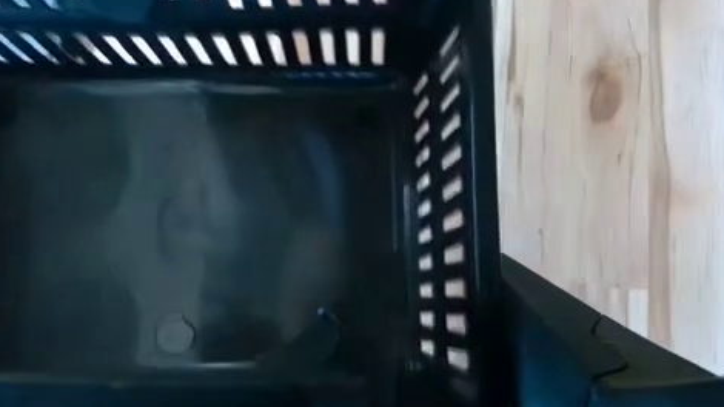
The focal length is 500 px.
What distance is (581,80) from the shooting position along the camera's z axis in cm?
28.8

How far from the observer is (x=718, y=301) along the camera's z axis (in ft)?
0.800

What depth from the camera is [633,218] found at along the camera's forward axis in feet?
0.877

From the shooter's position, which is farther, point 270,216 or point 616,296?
point 616,296

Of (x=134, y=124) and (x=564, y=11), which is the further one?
(x=564, y=11)

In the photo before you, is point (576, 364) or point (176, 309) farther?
point (176, 309)

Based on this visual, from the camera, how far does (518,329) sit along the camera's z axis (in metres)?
0.079

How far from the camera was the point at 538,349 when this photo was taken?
2.80 inches

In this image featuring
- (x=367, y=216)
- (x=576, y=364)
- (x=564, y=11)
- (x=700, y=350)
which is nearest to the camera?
(x=576, y=364)

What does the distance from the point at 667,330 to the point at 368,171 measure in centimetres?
18.7

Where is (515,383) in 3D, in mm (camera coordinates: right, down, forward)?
(26, 30, 81)

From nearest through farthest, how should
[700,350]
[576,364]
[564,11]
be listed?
[576,364]
[700,350]
[564,11]

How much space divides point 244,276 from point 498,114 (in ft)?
0.626

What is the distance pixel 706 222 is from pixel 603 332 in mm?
237

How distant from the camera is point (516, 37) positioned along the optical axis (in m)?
0.310

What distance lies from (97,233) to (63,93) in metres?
0.059

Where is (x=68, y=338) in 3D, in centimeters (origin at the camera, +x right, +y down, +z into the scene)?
(-11.3, 5.2, 20.5)

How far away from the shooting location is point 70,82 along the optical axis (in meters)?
0.211

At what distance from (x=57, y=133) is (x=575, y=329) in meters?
0.214

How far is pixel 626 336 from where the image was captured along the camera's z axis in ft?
0.216

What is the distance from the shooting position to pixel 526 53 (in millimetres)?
306

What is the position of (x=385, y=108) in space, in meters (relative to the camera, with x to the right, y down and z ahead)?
(0.010, -0.039, 0.205)

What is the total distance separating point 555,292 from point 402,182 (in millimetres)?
121
